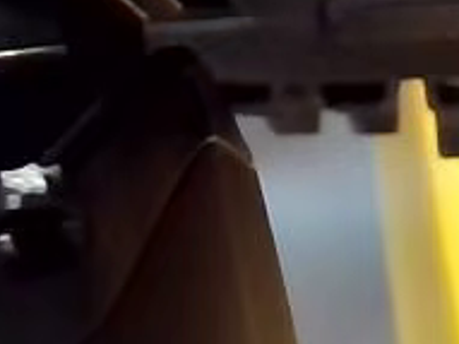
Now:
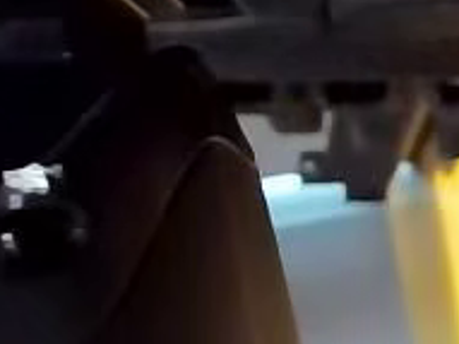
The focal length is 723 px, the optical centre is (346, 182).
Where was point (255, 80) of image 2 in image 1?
on the gripper
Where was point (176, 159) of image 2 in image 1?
on the gripper
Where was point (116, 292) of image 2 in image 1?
on the gripper
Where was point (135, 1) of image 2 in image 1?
on the gripper
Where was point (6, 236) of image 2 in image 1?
on the gripper
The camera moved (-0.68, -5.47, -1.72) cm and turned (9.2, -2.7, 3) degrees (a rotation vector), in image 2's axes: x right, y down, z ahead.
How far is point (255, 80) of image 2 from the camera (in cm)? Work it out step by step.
Match in image 1: it moves with the camera, so can't triangulate
Estimated depth ≈ 8.6 cm
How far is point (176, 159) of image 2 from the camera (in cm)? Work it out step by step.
Match in image 1: it moves with the camera, so can't triangulate
Estimated depth ≈ 6.8 cm
